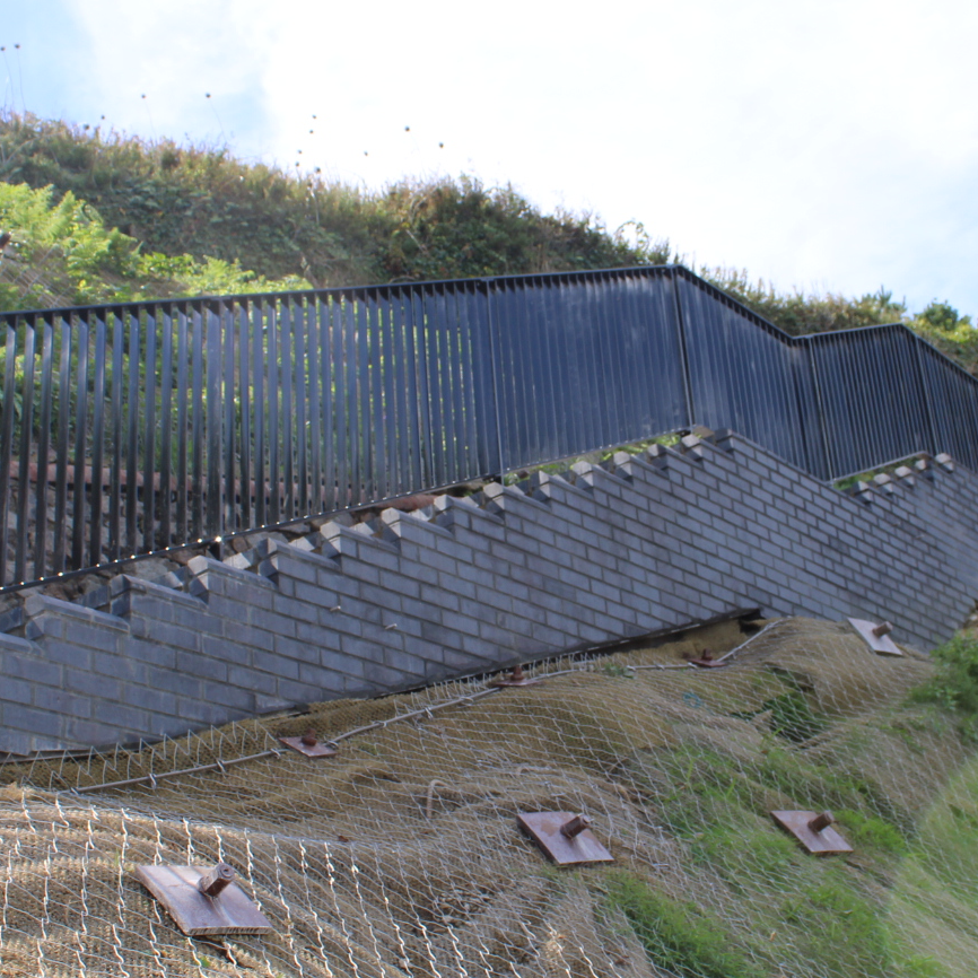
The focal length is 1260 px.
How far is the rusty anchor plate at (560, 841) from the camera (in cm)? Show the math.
Endpoints: (518, 814), (613, 860)
Actual size: about 36.1 cm
Size in the image = sqrt((613 - 518)^2 + (860 - 814)^2) = 106 px
Distance = focal length * actual size / size in the image = 1260 * 36.1 / 106 = 429.1 cm
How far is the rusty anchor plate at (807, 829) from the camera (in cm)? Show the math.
Endpoints: (771, 814), (853, 848)
Actual size: about 34.7 cm
Size in the image = sqrt((853 - 771)^2 + (848 - 814)^2) = 89 px
Distance = focal length * actual size / size in the image = 1260 * 34.7 / 89 = 491.3 cm
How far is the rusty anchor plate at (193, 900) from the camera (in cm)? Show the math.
Endpoints: (136, 867), (271, 931)
Actual size: about 38.6 cm
Size in the image = sqrt((271 - 136)^2 + (931 - 867)^2) = 149 px
Distance = focal length * actual size / size in the image = 1260 * 38.6 / 149 = 326.4 cm
